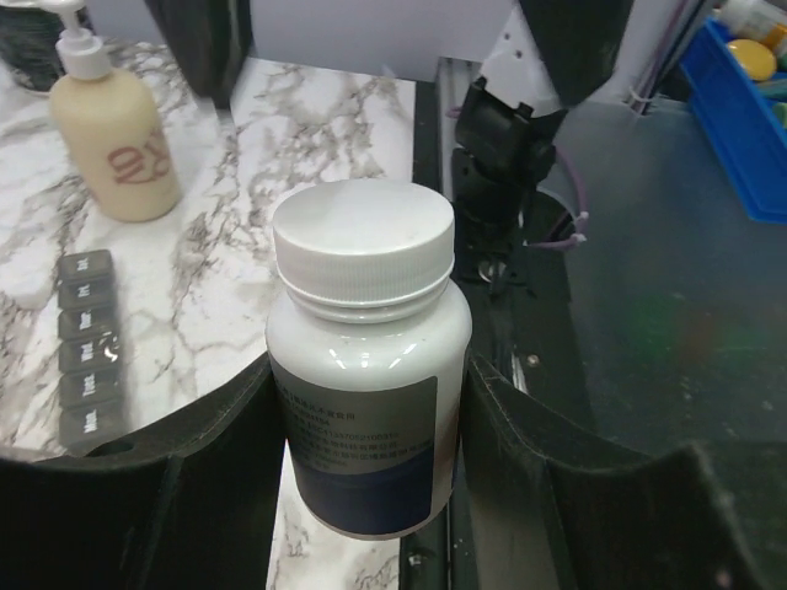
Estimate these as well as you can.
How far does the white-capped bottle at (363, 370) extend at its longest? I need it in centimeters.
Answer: about 9 centimetres
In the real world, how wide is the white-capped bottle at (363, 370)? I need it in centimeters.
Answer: about 4 centimetres
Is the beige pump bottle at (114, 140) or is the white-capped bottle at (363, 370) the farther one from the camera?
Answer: the beige pump bottle
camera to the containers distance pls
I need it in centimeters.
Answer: about 35 centimetres
